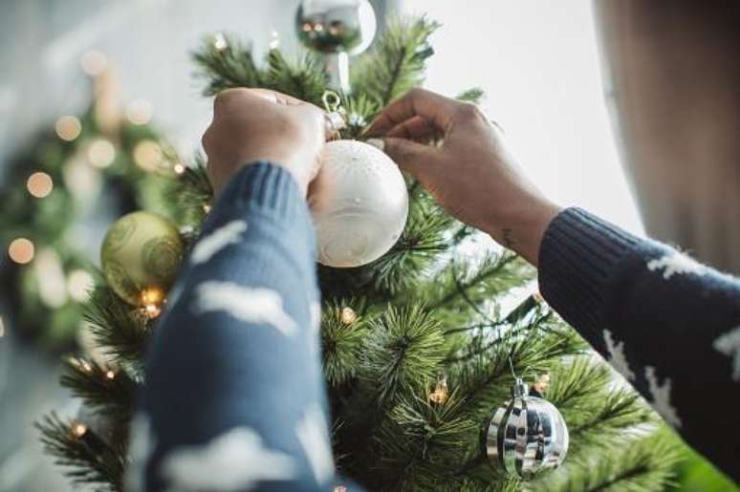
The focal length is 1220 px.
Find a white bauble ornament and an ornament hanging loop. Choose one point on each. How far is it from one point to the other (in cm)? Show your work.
White bauble ornament: pixel (358, 204), depth ~ 74.9 cm
Ornament hanging loop: pixel (334, 114), depth ~ 81.6 cm
Gap in the image plane ~ 6.5 cm
Depth gap = 81.6 - 74.9 = 6.7 cm
Distance = sqrt(gap in the image plane**2 + depth gap**2) = sqrt(6.5**2 + 6.7**2) = 9.3 cm
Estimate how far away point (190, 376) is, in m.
0.52
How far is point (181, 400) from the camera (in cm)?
51.7
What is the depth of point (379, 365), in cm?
85.7
